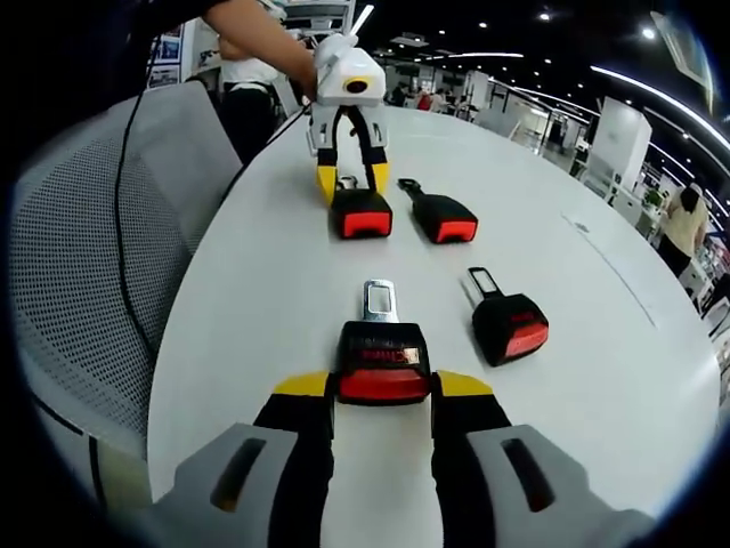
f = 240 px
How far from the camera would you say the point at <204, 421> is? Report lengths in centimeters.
9.7 centimeters
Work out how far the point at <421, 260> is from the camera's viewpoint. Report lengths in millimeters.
229 millimeters
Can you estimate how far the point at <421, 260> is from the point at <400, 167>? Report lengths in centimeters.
27.3 centimeters
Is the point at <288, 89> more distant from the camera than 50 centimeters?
yes
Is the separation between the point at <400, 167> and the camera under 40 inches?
yes
